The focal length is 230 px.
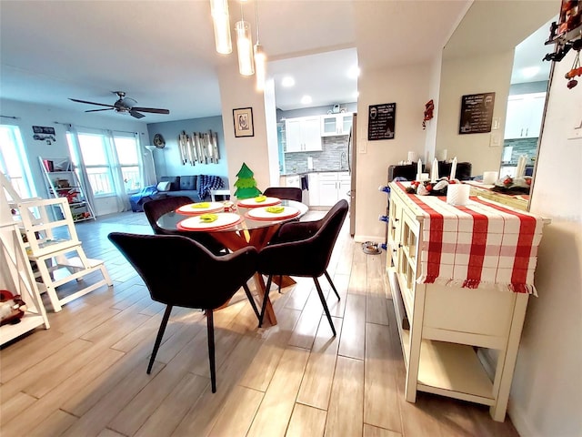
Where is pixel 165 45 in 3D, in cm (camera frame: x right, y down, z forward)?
(-133, -184, 250)

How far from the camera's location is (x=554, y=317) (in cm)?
80

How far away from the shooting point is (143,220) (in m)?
5.03

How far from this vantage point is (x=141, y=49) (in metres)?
2.57

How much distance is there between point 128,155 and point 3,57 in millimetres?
4166

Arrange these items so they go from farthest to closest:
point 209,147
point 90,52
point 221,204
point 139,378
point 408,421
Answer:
1. point 209,147
2. point 90,52
3. point 221,204
4. point 139,378
5. point 408,421

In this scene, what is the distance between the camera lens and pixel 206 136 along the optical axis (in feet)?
21.7

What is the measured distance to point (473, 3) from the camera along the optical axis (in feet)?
4.81

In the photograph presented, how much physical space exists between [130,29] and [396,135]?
2913mm

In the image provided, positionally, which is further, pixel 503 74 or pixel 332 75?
pixel 332 75

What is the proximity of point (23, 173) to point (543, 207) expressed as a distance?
23.8 feet

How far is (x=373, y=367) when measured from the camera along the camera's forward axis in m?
1.25

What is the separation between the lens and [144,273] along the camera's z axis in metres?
1.12

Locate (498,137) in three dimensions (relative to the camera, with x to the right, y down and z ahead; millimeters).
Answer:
(1069, -414, 1207)

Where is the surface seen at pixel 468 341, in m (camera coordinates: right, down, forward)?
(0.71, 0.49, 0.94)

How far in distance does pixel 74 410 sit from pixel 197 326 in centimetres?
67

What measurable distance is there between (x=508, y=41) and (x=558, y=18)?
0.43 metres

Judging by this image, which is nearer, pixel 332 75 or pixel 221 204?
pixel 221 204

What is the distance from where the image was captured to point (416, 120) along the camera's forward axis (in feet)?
8.89

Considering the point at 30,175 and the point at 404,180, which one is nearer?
the point at 404,180

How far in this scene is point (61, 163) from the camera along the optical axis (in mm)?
5098

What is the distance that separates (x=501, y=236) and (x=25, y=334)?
2.76 metres

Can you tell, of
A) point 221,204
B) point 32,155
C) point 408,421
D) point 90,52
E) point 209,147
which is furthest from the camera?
point 209,147
